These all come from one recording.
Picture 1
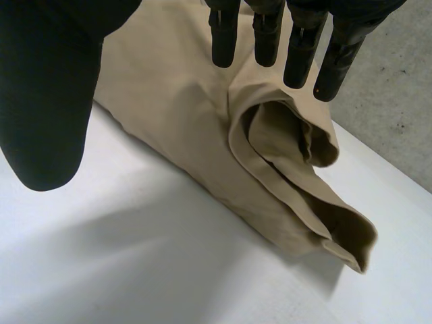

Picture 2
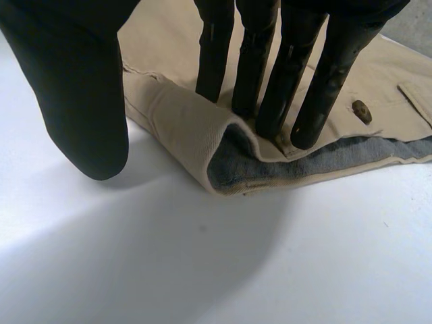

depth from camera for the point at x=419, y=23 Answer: Somewhere near 576mm.
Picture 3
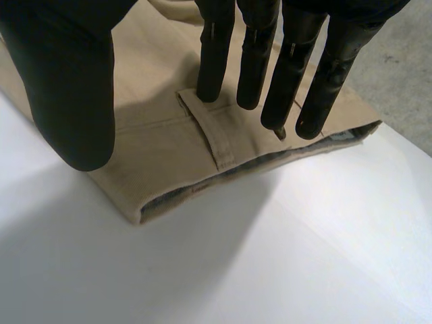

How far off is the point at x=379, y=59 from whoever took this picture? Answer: Roughly 569mm.
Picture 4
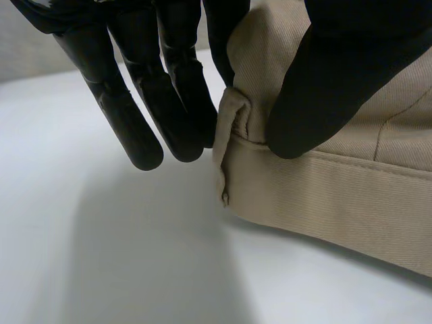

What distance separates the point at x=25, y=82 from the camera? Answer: Approximately 463mm.
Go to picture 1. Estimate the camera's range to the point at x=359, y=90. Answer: Close to 625mm.
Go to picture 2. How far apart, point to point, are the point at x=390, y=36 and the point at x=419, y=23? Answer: 54mm or so.
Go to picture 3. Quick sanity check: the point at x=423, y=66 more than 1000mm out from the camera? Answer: No.
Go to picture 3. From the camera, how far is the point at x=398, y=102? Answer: 583mm from the camera.
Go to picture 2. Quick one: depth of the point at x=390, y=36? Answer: About 615mm.
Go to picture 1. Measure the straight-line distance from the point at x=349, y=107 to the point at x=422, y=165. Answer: About 199mm apart.
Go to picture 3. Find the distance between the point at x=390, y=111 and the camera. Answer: It's about 597mm away.
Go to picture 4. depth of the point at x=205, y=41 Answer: Estimated at 539mm.
